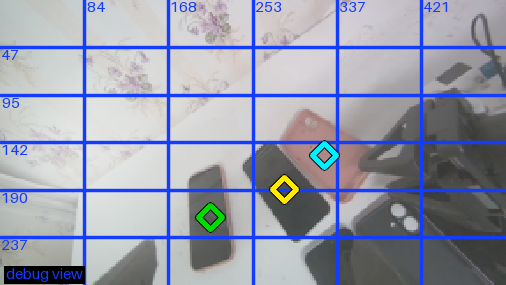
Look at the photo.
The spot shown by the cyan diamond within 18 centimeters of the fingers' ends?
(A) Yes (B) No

(B)

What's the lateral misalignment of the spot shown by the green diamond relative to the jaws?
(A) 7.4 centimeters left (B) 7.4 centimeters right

(A)

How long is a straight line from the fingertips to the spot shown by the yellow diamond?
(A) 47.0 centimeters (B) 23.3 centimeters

(B)

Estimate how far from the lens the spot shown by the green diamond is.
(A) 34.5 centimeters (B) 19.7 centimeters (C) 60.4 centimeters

(A)

